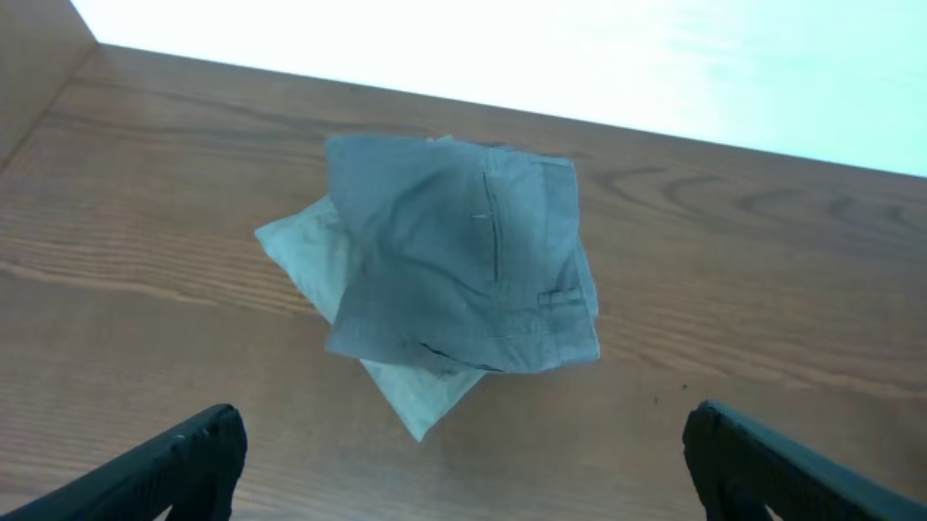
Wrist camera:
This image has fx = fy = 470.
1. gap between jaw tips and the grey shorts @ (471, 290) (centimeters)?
My estimate: 34.4 centimeters.
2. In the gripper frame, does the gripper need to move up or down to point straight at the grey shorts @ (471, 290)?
Go down.
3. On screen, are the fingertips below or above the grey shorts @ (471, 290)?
The fingertips appear below the grey shorts @ (471, 290) in the 2D image.
